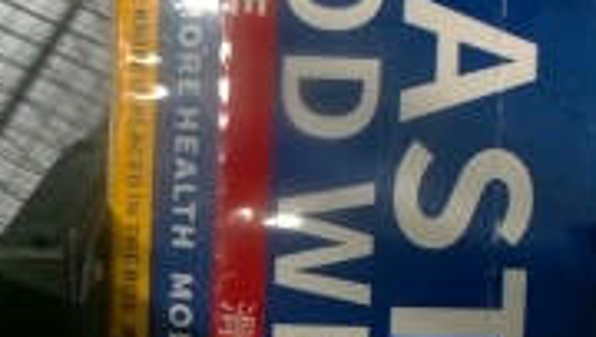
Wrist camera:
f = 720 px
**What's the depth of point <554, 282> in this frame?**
Point <554, 282> has a depth from the camera of 69 mm.

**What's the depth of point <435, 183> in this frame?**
Point <435, 183> has a depth from the camera of 68 mm.

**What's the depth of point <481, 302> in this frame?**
Point <481, 302> has a depth from the camera of 69 mm.

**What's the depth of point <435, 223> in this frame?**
Point <435, 223> has a depth from the camera of 68 mm.

